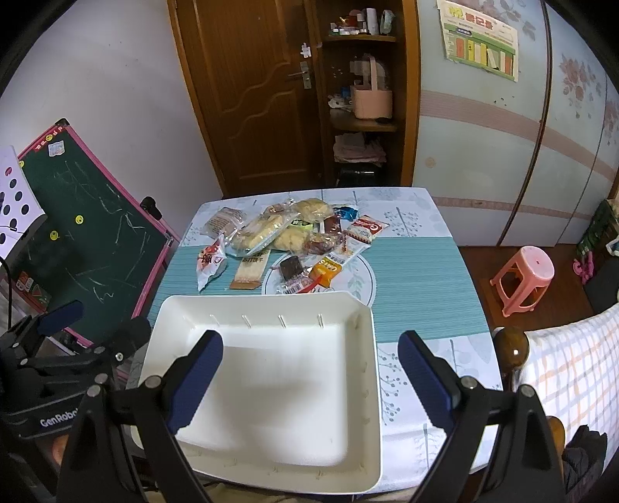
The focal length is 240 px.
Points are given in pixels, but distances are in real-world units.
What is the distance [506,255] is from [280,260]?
5.041ft

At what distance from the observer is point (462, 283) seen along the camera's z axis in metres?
0.370

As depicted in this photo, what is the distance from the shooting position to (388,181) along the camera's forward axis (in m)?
1.144

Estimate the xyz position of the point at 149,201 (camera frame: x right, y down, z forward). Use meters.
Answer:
(-0.568, -0.228, 0.673)

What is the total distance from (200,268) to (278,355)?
23.2 centimetres

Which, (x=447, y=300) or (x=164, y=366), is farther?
(x=447, y=300)

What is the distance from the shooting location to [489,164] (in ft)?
2.650

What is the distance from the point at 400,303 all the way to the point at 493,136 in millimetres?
989

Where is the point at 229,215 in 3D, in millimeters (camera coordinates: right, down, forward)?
(-182, -114, 506)

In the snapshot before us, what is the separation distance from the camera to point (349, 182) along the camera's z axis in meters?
1.236

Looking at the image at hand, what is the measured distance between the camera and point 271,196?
24.24 inches

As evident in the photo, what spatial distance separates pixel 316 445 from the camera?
9.47 inches

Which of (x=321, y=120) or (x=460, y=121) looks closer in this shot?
(x=460, y=121)

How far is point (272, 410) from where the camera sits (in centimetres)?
27.7

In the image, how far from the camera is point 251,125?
1.350m

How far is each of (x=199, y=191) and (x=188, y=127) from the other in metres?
0.461

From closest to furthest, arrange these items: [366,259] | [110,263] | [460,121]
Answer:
[366,259], [110,263], [460,121]
